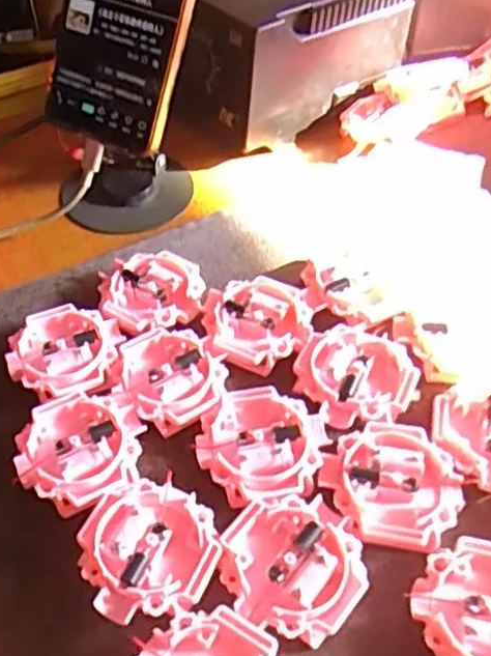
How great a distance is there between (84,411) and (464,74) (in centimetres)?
34.8

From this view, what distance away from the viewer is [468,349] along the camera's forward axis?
0.34m

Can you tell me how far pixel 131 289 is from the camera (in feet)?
1.19

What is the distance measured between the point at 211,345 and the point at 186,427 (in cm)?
4.3

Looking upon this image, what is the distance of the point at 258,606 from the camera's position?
0.855 feet

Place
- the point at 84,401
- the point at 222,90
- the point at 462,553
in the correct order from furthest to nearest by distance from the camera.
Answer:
the point at 222,90, the point at 84,401, the point at 462,553

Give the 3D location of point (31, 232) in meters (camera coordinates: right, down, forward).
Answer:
(-0.128, -0.057, 0.410)

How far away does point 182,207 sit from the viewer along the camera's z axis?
0.44 meters

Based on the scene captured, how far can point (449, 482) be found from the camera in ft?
0.98

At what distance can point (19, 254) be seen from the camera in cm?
40.9

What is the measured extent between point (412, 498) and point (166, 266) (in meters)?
0.17

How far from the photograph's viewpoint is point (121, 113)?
14.70 inches

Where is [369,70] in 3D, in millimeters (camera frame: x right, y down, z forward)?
(83, -175, 489)

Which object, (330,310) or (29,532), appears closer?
(29,532)

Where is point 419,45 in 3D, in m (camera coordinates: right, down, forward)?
(0.126, -0.208, 0.530)

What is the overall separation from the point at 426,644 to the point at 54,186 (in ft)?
1.11

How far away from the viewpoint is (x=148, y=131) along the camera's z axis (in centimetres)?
36.9

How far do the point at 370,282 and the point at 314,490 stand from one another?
12.5 centimetres

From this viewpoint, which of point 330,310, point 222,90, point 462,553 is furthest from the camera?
point 222,90

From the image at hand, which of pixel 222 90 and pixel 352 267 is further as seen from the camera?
pixel 222 90

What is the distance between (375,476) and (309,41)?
0.905ft

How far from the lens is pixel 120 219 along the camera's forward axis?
42.9cm
